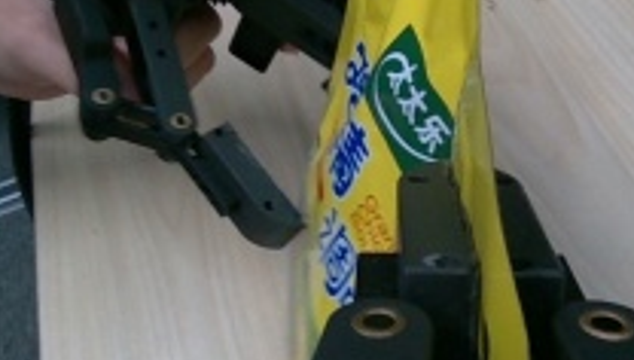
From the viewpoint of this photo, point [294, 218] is 202 millimeters away.
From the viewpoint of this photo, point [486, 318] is 74 millimeters away.
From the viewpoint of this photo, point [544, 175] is 286 millimeters away.
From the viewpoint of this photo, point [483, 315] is 75 millimeters away.
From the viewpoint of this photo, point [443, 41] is 106 millimeters away.
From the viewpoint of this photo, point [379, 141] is 127 millimeters away.
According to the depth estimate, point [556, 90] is 310 millimeters from the camera.
